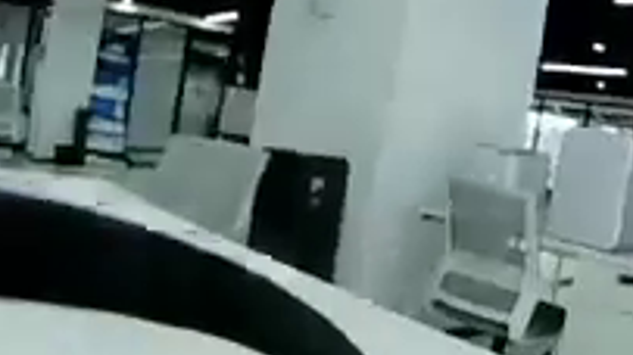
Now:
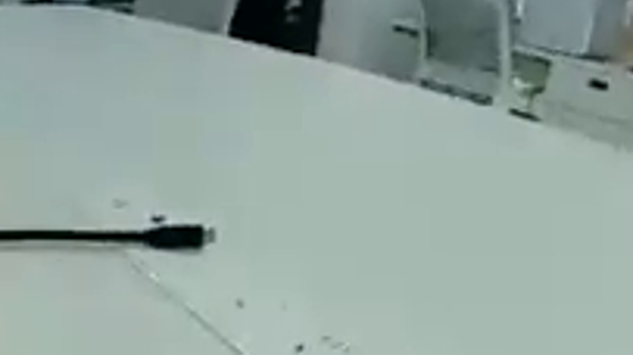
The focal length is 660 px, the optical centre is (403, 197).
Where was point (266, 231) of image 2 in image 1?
out of view
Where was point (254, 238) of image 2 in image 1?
out of view
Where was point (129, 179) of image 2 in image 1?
out of view
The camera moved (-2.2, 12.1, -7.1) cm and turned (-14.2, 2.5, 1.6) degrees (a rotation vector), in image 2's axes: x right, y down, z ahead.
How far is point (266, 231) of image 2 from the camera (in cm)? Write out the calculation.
Match in image 1: out of view, so can't triangulate
Depth by eye: about 38.7 cm
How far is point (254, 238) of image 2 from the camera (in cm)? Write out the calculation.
Match in image 1: out of view, so can't triangulate
Depth by eye: about 37.5 cm
